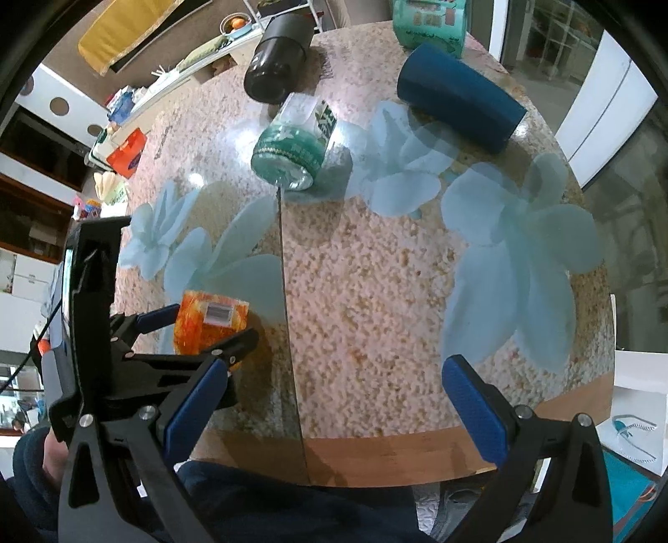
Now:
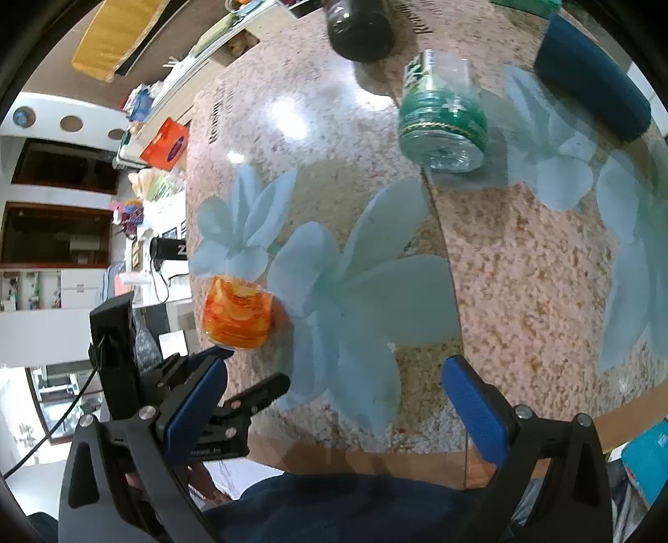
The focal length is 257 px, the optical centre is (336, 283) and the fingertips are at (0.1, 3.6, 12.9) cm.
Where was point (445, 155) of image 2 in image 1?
[281, 176]
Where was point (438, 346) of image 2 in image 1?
[268, 330]
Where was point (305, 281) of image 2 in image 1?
[187, 273]
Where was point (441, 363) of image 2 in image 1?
[271, 345]
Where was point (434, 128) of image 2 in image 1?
[271, 153]
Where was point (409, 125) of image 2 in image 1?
[257, 152]
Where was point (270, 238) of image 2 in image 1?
[172, 239]
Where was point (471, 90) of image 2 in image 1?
[310, 122]
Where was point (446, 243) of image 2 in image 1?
[282, 245]
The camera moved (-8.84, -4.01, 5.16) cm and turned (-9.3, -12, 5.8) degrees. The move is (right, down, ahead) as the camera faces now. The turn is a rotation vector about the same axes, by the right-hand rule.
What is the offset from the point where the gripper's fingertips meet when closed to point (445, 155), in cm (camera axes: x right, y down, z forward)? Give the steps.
Match in image 1: (281, 176)
Lens distortion: too large to triangulate
Estimated depth ~ 14.4 cm
Right of the camera ~ 7.2 cm
Down from the camera ~ -8.5 cm
From the fingertips = (right, down, depth) - fingertips = (7.2, -8.5, 14.4) - (0.1, 3.6, 12.9) = (7.1, -12.1, 1.5) cm
Is that point where the fingertips would close? no
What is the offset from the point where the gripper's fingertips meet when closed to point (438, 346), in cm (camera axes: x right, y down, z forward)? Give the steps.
Match in image 1: (268, 330)
Lens distortion: too large to triangulate
Estimated depth ~ 18.3 cm
Right of the camera ~ 7.9 cm
Down from the camera ~ 4.9 cm
From the fingertips = (right, down, depth) - fingertips = (7.9, 4.9, 18.3) - (0.1, 3.6, 12.9) = (7.8, 1.3, 5.4) cm
Is that point where the fingertips would close? no
